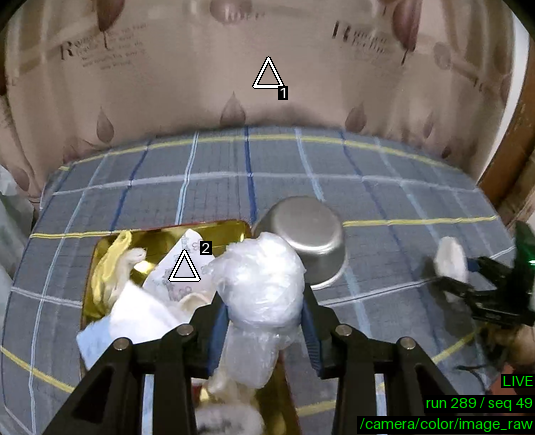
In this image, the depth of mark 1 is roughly 341 mm.
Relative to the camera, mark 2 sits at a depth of 174 mm.
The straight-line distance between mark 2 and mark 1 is 357 mm.
